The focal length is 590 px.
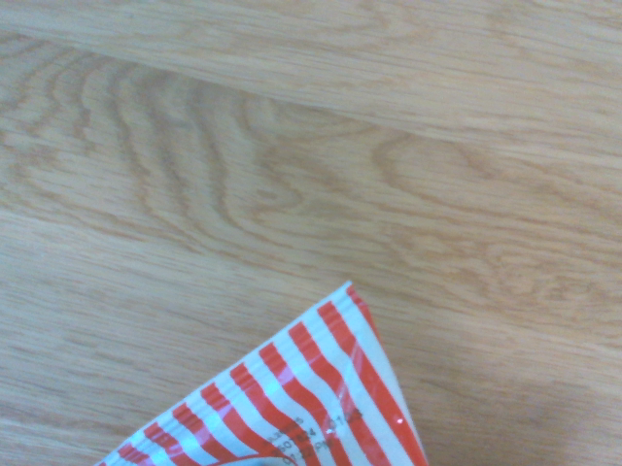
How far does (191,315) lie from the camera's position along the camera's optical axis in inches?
6.94

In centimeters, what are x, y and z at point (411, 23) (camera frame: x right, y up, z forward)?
(3.1, 6.3, 18.3)

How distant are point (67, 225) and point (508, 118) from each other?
139 millimetres

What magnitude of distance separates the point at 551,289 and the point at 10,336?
0.164m

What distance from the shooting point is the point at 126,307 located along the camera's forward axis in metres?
0.180

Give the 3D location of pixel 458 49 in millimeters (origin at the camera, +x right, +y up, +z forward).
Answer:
(45, 55, 183)

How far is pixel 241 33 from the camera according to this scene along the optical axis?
0.182m

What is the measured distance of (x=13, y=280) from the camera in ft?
0.590

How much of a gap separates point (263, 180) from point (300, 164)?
0.012 m

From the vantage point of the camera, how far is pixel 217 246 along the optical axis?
0.584ft

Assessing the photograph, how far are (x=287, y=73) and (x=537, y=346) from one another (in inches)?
4.42

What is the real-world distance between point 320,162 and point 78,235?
0.077 meters

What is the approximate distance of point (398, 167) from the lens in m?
0.181

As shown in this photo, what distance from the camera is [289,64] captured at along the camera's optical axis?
0.182m

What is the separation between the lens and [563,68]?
18.5 centimetres

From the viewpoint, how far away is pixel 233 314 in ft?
0.577

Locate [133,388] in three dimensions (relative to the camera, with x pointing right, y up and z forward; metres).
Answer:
(-0.053, -0.048, 0.178)
